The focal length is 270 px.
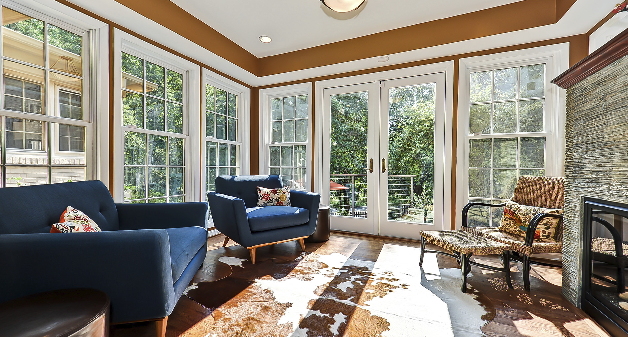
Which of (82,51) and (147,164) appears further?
(147,164)

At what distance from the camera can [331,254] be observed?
2916 millimetres

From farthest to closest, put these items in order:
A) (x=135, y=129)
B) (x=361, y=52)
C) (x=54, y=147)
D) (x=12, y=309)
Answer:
(x=361, y=52) → (x=135, y=129) → (x=54, y=147) → (x=12, y=309)

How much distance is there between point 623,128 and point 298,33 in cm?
301

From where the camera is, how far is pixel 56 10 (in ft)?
7.15

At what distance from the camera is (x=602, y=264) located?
1.66m

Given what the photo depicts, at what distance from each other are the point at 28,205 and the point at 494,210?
3936 mm

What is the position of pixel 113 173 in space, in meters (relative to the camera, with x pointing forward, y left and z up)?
(2.58, 1.90, -0.05)

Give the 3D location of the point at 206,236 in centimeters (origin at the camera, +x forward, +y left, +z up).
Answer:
(224, 89, -56)

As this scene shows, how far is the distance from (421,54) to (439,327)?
2.84 metres

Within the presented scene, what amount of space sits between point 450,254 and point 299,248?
157 centimetres

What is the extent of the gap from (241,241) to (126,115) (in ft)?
5.68

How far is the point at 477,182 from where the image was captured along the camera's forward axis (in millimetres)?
3166

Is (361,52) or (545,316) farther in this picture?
(361,52)

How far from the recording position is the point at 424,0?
8.72ft

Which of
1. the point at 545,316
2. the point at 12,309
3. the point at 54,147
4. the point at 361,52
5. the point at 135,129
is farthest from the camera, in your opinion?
the point at 361,52

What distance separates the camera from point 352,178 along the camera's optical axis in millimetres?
3891

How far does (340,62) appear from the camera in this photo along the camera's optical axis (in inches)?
138

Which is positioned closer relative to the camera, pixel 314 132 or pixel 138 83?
pixel 138 83

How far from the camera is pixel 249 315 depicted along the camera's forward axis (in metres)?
1.73

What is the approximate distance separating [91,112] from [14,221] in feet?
4.66

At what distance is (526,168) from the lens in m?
2.95

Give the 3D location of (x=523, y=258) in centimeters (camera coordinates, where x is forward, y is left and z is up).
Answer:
(216, -166, -71)
